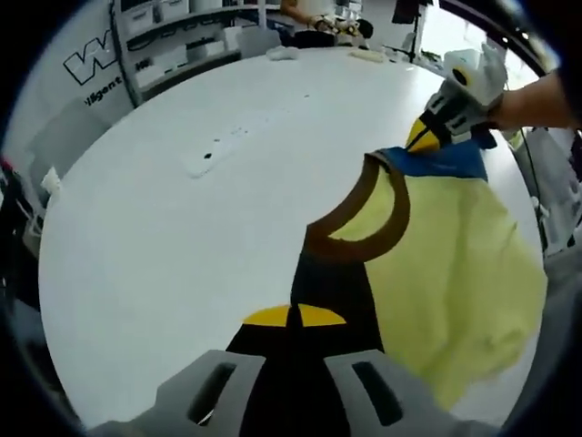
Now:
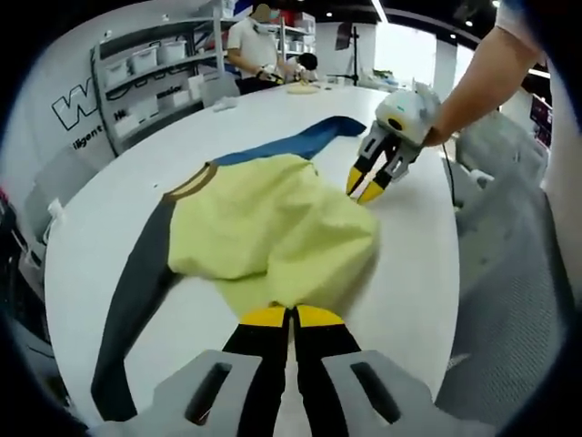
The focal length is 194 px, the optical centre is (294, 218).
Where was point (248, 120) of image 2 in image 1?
[331, 77]
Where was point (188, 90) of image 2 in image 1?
[224, 41]
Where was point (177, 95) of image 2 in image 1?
[211, 45]
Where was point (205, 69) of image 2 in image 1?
[244, 22]
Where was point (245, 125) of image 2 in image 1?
[332, 82]
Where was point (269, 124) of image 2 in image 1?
[366, 89]
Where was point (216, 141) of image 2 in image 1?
[301, 95]
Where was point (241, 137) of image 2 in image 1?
[339, 97]
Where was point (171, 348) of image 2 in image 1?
out of view
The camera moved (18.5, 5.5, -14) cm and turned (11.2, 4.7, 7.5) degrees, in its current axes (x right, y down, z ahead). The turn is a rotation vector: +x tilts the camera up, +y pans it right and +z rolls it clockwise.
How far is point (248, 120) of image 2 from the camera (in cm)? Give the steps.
Match in image 1: (331, 77)
Lens distortion: too large to triangulate
Estimated depth ≈ 62.7 cm
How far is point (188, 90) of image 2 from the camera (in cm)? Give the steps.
Match in image 1: (224, 41)
Lens distortion: too large to triangulate
Estimated depth ≈ 166.7 cm
